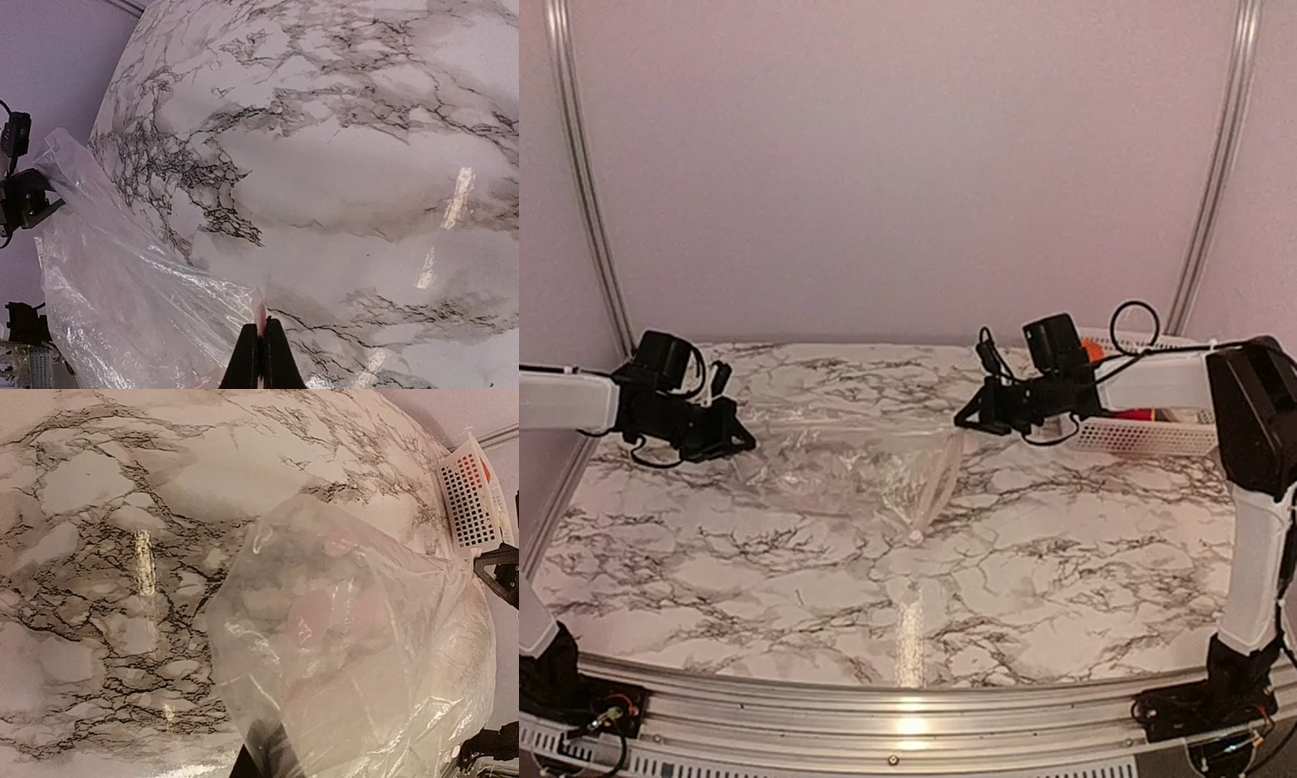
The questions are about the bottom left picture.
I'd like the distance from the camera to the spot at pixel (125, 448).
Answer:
Roughly 14.6 centimetres.
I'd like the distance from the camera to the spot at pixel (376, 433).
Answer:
Roughly 32.5 centimetres.
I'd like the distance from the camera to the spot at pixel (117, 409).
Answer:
Roughly 14.3 centimetres.
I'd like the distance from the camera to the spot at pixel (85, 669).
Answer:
Roughly 12.3 centimetres.
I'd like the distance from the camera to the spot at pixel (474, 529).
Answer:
Roughly 37.6 centimetres.
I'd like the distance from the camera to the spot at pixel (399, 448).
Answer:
Roughly 36.0 centimetres.
